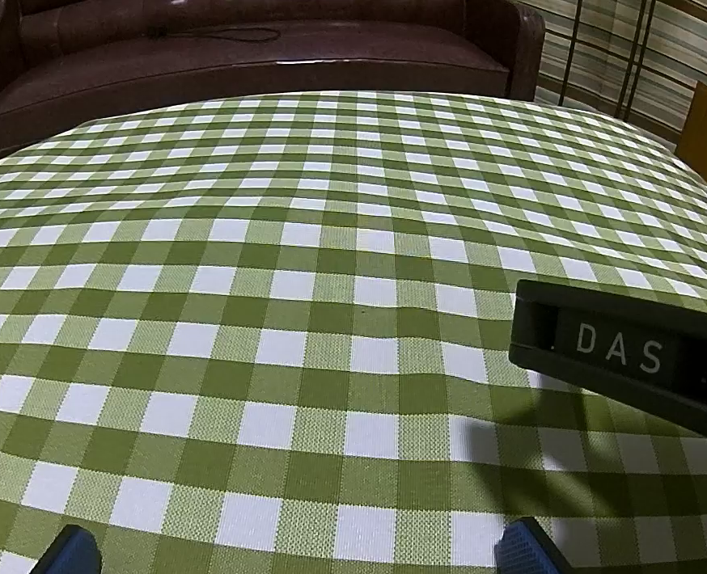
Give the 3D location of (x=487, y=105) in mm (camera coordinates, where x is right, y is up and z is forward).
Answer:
(107, 147, 367)

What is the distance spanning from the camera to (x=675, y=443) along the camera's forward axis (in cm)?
12.7

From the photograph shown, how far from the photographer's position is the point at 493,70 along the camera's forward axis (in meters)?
1.376

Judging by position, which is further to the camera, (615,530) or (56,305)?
(56,305)

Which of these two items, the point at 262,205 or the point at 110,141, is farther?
the point at 110,141

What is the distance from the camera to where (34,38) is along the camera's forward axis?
136.7 cm

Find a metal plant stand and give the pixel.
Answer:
(645, 18)

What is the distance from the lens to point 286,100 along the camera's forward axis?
346 mm

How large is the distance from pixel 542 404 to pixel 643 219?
0.185 m

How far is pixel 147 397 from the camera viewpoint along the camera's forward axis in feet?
0.410

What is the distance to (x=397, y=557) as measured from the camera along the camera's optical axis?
0.097 metres

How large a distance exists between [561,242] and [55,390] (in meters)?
0.203

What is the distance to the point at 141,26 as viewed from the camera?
143.6 centimetres

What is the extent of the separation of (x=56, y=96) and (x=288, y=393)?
1394 mm

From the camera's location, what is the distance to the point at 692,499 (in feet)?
0.366

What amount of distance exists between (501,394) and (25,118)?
147.9 cm

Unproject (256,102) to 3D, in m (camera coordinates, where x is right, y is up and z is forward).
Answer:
(-0.066, 0.138, 0.343)

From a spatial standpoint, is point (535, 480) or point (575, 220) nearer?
point (535, 480)
